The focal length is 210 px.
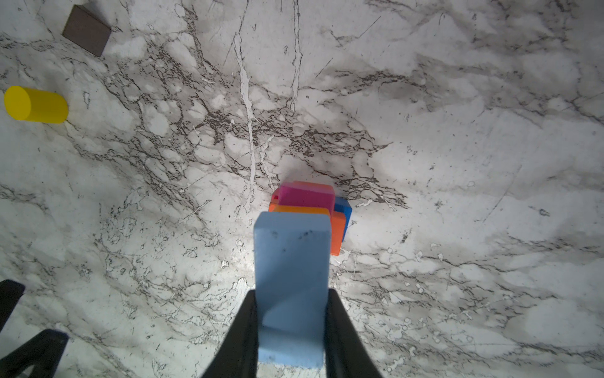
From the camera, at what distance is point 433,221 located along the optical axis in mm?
194

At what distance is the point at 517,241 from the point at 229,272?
273 mm

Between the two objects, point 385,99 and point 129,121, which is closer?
point 385,99

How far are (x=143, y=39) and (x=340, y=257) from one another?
0.911 feet

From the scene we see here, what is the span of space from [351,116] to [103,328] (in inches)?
14.43

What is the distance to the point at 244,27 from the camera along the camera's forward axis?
0.193 metres

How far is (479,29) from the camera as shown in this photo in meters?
0.171

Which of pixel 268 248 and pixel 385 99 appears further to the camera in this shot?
pixel 385 99

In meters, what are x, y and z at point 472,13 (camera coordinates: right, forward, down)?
(0.145, 0.170, -0.127)

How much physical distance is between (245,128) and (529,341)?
1.069 feet

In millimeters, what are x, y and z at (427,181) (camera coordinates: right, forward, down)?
(121, 190, 0)

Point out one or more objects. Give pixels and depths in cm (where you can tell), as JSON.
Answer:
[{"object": "light blue block", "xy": [291, 255], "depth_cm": 8.0}, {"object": "tower", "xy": [307, 196]}]

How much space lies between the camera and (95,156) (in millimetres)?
229

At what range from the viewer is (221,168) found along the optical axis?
21.3 centimetres

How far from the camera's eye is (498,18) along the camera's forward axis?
168 millimetres

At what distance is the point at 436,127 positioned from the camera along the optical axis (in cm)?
18.4

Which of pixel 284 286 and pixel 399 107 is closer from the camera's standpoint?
pixel 284 286

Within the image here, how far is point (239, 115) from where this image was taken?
20.4cm
